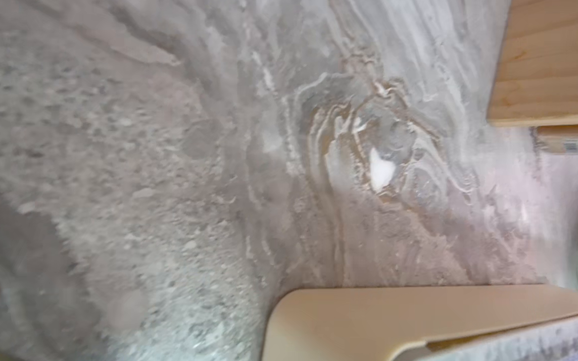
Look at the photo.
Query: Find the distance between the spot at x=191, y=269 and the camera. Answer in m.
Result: Approx. 0.117 meters
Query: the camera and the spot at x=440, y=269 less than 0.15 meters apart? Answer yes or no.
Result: No
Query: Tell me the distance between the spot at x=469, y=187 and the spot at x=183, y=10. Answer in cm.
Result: Approx. 20.1 centimeters
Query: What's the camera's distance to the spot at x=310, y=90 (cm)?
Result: Approx. 14.4 centimeters
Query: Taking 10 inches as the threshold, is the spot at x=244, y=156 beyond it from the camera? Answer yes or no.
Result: No
